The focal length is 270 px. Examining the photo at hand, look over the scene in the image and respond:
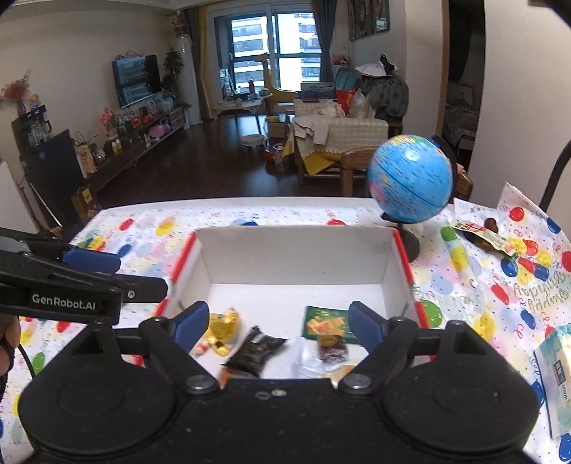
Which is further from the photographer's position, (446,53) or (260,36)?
(260,36)

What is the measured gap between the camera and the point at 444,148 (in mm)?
329

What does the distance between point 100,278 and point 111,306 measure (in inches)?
0.64

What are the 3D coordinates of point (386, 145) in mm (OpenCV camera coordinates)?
(157, -146, 355)

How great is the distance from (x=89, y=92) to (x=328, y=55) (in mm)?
3716

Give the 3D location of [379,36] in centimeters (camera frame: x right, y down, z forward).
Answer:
(94.7, -196.8, 183.3)

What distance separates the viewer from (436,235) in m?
0.448

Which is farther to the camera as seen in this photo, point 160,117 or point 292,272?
point 160,117

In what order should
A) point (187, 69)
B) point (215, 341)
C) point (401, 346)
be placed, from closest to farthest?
point (401, 346) < point (215, 341) < point (187, 69)

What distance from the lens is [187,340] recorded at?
0.106 m

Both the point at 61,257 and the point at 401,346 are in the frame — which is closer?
the point at 401,346

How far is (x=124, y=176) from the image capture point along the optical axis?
8.990 feet

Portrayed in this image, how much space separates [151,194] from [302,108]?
1.642m

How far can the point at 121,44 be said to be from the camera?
233.6cm

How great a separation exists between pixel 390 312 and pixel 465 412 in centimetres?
32.2

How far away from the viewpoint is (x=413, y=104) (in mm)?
1621

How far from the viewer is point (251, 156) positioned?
278.5 centimetres

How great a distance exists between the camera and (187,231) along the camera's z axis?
1.762 ft

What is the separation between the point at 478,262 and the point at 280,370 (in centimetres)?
39.1

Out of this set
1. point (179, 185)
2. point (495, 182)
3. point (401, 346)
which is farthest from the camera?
point (179, 185)

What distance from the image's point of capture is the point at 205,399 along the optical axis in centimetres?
5.1

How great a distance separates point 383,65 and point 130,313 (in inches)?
86.92

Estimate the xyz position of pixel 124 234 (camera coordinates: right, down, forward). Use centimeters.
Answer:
(-36.7, -2.0, 54.9)
